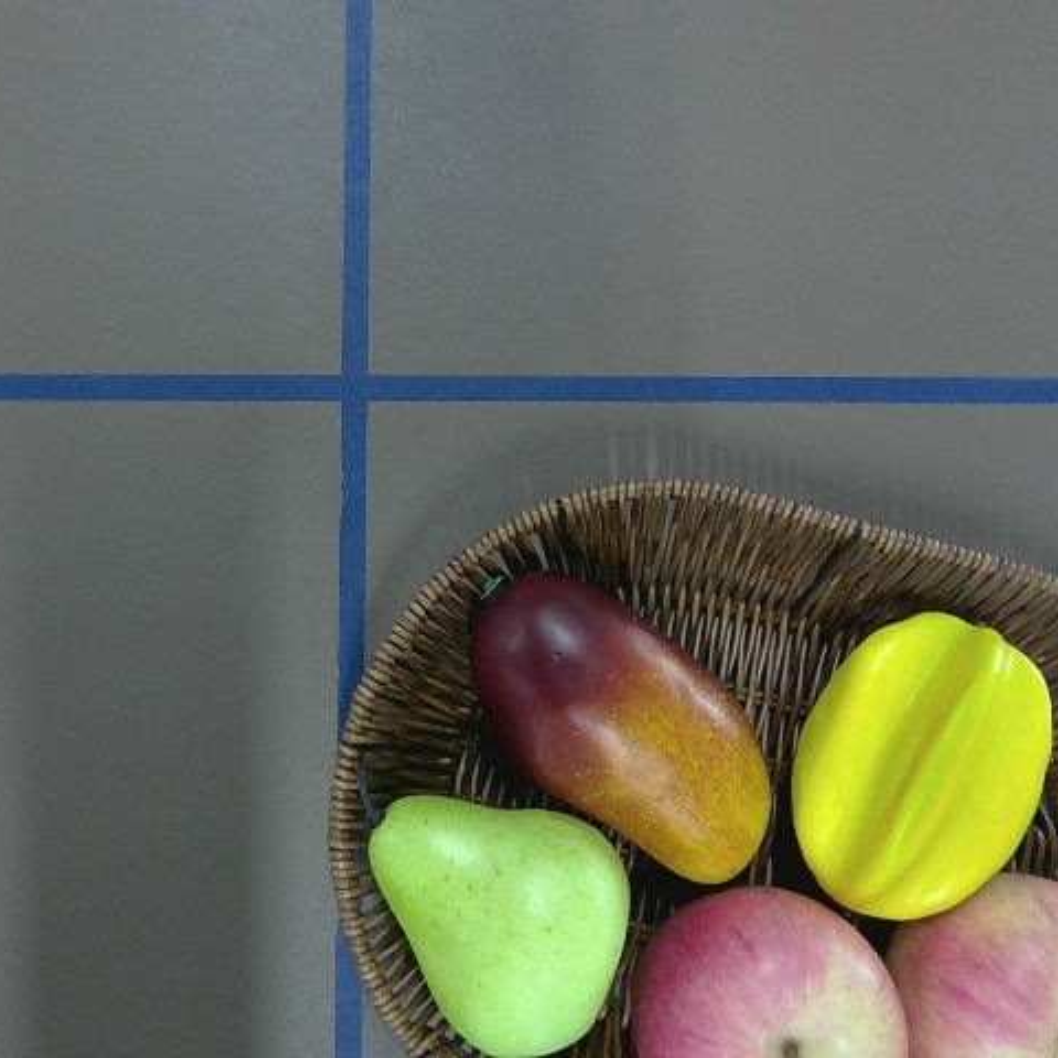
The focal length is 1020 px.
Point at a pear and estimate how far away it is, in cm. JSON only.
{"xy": [508, 898], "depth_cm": 31.3}
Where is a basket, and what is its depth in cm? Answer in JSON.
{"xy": [768, 585], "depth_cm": 37.1}
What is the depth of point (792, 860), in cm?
35.6
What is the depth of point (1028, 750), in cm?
32.0
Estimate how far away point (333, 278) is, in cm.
39.5
